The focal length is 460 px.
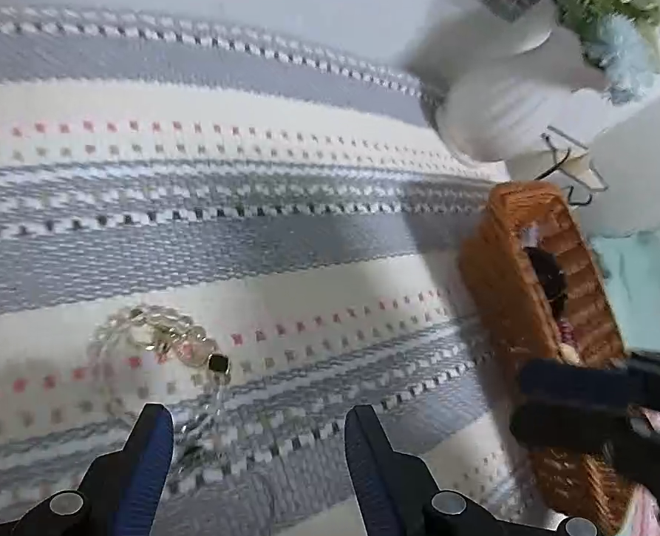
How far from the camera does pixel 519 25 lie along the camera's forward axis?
0.41 metres

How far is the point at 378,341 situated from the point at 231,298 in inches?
3.73

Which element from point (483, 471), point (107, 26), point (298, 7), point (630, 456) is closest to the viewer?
point (630, 456)

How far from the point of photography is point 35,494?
0.13 metres

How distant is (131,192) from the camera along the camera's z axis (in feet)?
0.68

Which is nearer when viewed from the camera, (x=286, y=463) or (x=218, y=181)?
(x=286, y=463)

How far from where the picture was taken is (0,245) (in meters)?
0.16

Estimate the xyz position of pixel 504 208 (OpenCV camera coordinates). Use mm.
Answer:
(121, -42, 298)

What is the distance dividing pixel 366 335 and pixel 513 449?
0.16 metres

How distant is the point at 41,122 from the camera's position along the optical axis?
18.5cm

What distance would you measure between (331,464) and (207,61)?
0.817 ft

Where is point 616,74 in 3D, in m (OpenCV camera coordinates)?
(0.240, -0.159, 0.295)

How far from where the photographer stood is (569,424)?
14.0 cm

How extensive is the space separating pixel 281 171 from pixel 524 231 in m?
0.26

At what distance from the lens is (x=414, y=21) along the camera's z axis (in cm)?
36.6

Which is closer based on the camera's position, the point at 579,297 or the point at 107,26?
the point at 107,26

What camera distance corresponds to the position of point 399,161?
1.187ft

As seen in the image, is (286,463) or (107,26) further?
(107,26)

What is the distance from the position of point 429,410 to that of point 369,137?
0.679 ft

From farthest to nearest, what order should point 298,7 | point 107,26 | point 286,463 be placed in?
1. point 298,7
2. point 107,26
3. point 286,463

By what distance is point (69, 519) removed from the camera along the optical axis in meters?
0.06

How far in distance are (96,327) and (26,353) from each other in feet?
0.11

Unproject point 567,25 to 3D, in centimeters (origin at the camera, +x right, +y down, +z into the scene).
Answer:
(20.5, -20.2, 30.5)
